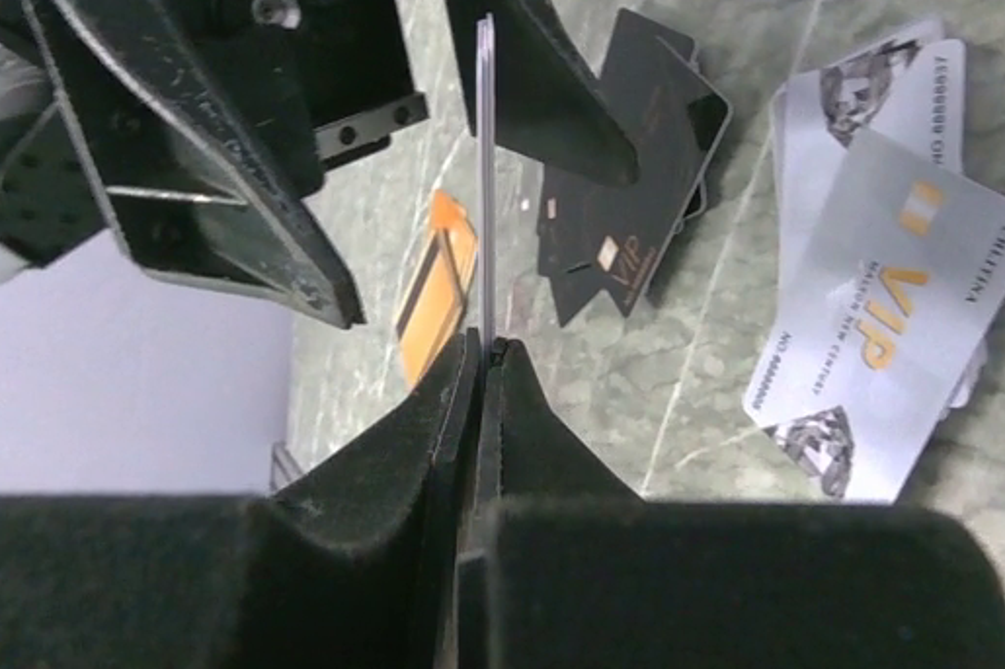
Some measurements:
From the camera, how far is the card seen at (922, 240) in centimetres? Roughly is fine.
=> 19 centimeters
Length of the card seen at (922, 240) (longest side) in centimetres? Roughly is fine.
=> 8 centimeters
